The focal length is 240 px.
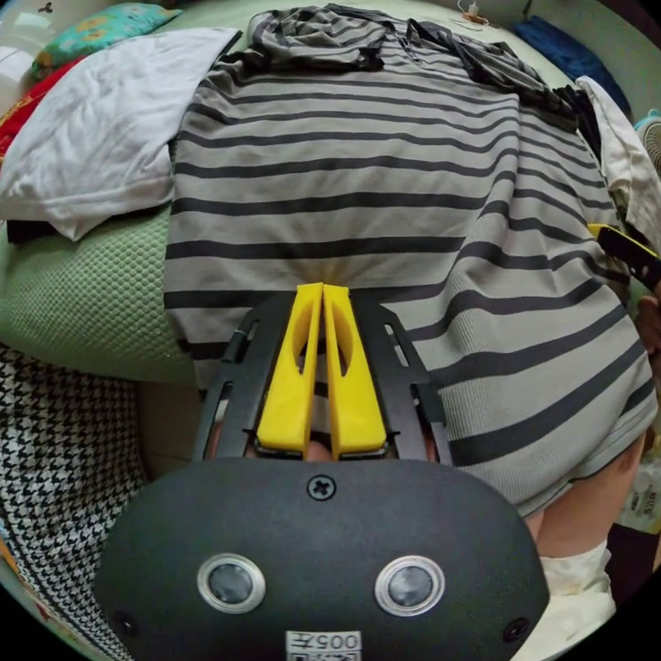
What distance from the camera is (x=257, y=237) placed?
18.6 cm

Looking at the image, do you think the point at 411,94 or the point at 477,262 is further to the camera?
the point at 411,94

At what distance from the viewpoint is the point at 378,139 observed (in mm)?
193

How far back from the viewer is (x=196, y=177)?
6.92 inches

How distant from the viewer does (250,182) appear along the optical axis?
187 millimetres

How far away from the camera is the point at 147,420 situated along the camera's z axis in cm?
63.8

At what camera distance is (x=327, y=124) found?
195 mm

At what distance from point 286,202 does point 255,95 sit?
176 millimetres

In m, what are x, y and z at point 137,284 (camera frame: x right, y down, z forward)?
(-0.181, -0.039, 0.182)

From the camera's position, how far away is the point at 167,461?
0.637 metres

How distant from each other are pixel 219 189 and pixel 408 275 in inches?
7.25

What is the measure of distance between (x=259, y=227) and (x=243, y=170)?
6.8cm

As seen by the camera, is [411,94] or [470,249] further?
[411,94]

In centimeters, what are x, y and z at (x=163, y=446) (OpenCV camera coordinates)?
(-53.8, 39.3, 63.9)

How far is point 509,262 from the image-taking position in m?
0.181

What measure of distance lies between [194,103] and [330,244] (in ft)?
0.737

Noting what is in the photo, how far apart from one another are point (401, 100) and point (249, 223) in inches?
9.86

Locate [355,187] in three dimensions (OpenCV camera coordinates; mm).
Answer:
(22, -123, 186)

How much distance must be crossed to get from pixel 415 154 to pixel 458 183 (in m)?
0.051

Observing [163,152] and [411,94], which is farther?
[411,94]

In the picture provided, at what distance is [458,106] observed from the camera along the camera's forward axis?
211 millimetres
